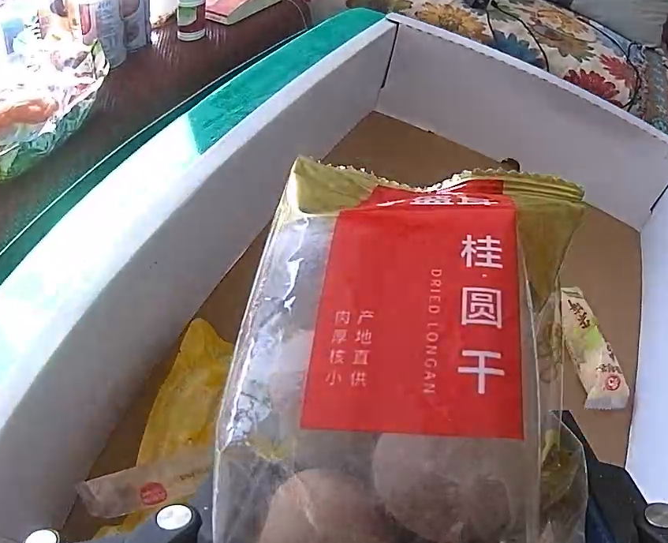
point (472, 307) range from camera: 7.8 centimeters
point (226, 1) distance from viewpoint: 71.2 centimeters
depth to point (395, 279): 8.1 centimeters
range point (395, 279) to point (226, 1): 80.2 centimeters
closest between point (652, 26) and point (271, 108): point (271, 108)
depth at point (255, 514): 7.0 centimeters
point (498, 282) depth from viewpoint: 8.0 centimeters
